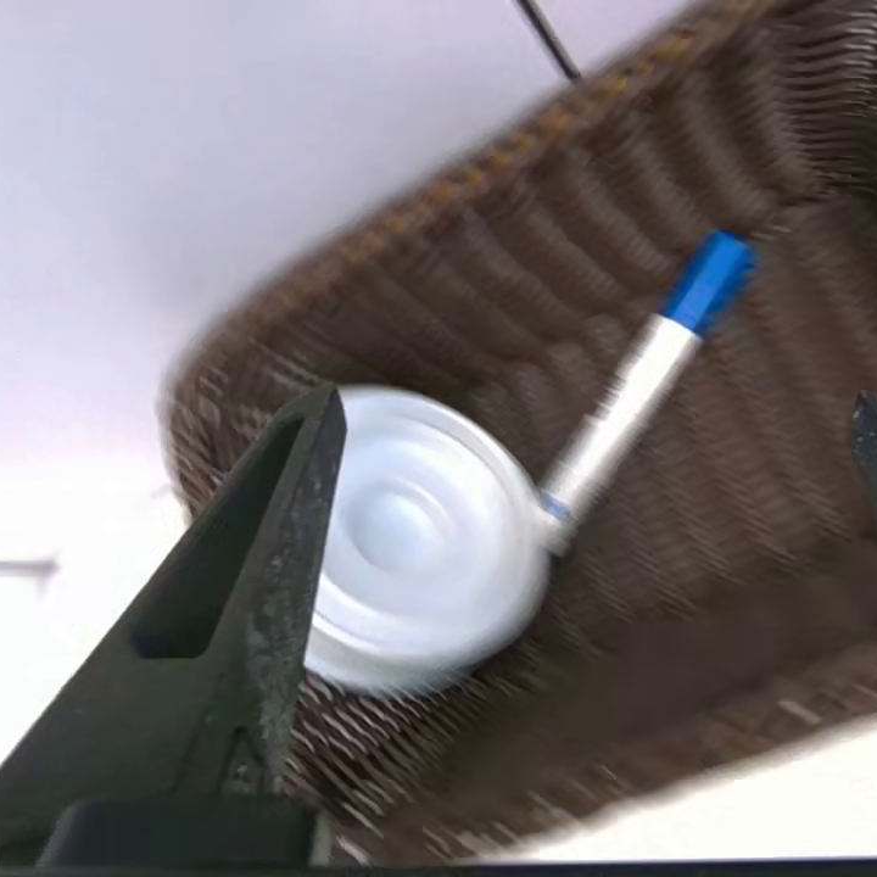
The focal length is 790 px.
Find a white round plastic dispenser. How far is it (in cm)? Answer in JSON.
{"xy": [434, 552], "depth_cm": 29.6}
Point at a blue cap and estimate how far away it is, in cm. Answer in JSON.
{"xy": [710, 284], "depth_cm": 31.9}
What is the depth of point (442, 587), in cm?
28.4
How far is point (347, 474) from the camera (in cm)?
29.5
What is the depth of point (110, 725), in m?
0.068
